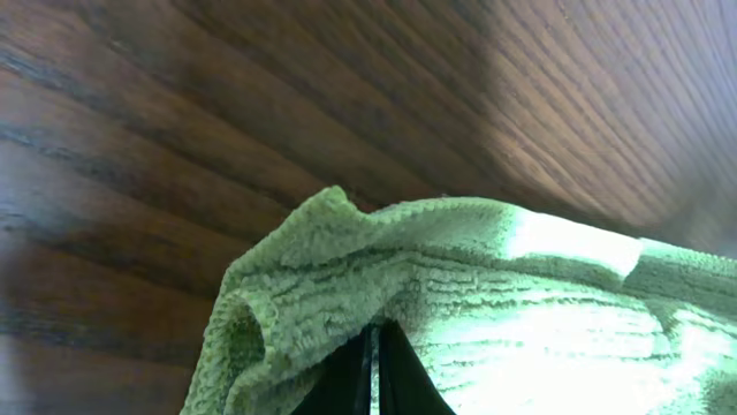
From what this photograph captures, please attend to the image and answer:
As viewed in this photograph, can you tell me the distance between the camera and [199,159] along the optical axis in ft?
0.227

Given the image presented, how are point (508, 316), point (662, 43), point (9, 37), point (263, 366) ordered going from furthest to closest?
point (662, 43) > point (508, 316) > point (263, 366) > point (9, 37)

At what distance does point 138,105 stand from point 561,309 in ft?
0.445

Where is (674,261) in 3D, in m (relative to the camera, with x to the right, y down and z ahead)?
(0.130, 0.023, 0.159)

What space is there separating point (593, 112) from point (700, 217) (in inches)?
5.78

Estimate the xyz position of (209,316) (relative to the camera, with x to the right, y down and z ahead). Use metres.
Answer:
(-0.034, 0.023, 0.077)

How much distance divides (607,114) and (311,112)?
0.118 meters

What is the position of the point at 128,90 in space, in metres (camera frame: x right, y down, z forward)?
(-0.040, -0.019, 0.061)

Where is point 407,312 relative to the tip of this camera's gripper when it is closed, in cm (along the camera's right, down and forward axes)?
(1.0, -0.6, 0.2)

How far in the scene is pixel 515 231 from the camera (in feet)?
0.363

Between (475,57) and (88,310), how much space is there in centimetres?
10.2

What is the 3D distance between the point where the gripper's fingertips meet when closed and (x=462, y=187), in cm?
4.9

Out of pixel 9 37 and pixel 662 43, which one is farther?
pixel 662 43

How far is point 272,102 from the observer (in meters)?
0.074

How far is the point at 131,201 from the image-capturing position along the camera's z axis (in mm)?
65

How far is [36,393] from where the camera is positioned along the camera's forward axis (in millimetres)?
65

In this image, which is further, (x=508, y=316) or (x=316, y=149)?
(x=508, y=316)

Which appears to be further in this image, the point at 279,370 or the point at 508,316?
the point at 508,316

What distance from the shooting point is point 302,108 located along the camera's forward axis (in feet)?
0.254

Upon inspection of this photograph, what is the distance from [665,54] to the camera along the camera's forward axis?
15.0cm

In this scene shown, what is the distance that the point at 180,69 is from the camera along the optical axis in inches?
2.53

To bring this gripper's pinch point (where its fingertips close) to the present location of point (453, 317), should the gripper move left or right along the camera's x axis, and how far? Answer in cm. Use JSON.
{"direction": "right", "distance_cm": 2.4}

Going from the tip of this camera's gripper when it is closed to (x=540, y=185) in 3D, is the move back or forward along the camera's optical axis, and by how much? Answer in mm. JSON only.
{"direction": "forward", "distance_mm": 32}

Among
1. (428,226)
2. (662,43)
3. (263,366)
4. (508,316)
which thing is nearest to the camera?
(263,366)

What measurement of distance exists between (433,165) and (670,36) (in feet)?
0.422

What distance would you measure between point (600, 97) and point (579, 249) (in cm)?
5.5

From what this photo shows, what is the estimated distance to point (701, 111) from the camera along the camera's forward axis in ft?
0.598
